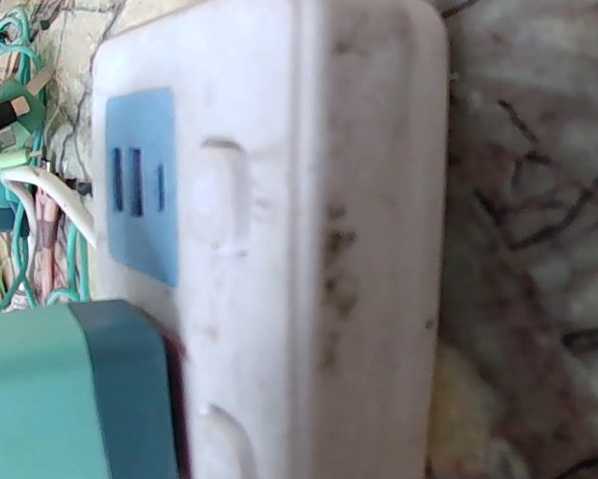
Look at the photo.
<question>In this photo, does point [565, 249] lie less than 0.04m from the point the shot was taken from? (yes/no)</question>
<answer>no</answer>
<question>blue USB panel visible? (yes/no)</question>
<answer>yes</answer>
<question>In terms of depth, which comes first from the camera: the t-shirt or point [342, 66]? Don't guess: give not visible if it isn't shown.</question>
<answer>not visible</answer>
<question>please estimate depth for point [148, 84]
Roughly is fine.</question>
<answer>0.10m</answer>
